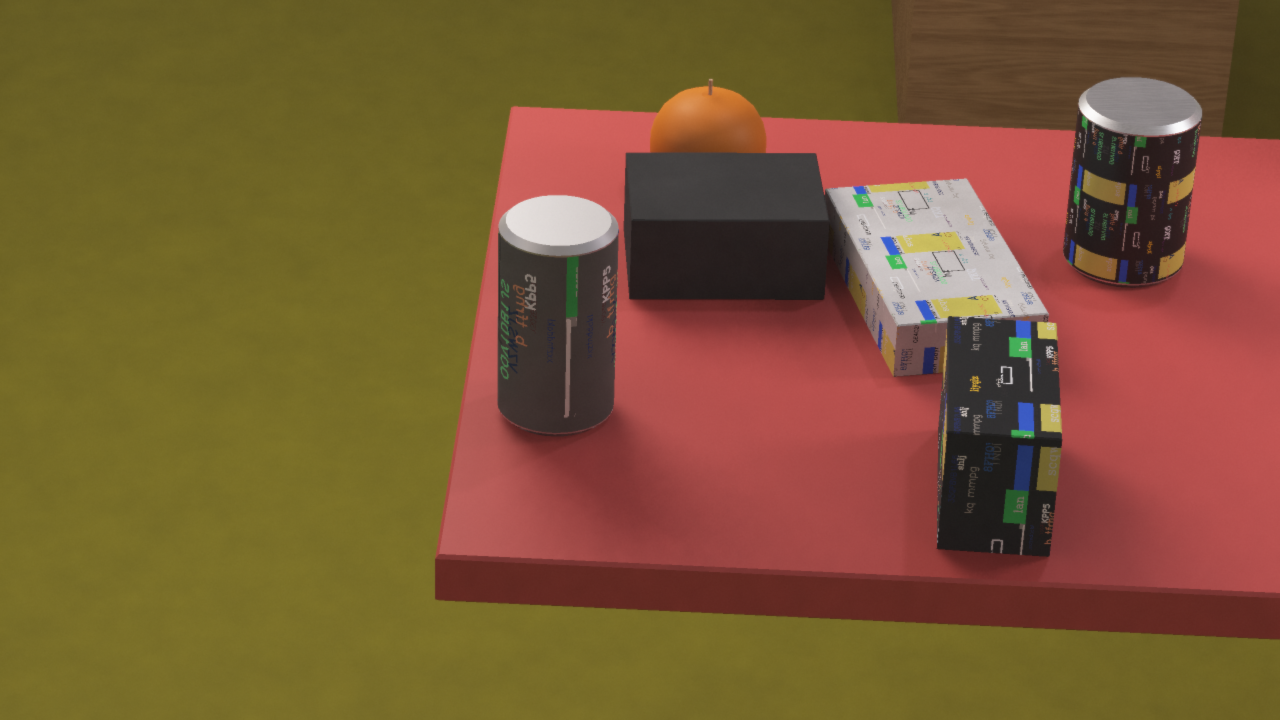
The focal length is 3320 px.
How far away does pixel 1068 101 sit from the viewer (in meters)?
3.632

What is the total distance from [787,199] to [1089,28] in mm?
1665

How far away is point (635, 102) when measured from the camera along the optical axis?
150.94 inches

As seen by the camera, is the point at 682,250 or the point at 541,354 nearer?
the point at 541,354

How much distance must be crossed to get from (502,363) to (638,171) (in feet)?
0.709

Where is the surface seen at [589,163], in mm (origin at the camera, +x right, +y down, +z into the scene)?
(-33, -127, 2142)

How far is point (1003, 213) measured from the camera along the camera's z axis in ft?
6.887

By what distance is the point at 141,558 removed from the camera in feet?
9.884

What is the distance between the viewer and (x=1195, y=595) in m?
1.746

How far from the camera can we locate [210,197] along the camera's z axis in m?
3.608

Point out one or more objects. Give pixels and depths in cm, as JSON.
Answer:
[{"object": "box", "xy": [998, 437], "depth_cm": 173.2}]

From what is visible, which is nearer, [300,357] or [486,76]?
[300,357]

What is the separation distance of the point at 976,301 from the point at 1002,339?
117mm

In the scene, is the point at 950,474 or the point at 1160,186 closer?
the point at 950,474

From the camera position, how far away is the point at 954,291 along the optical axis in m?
1.940

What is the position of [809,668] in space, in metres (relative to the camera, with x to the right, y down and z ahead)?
(0.148, 0.269, 2.896)

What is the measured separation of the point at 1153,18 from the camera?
140.82 inches

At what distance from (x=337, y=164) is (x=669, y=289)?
5.702 feet
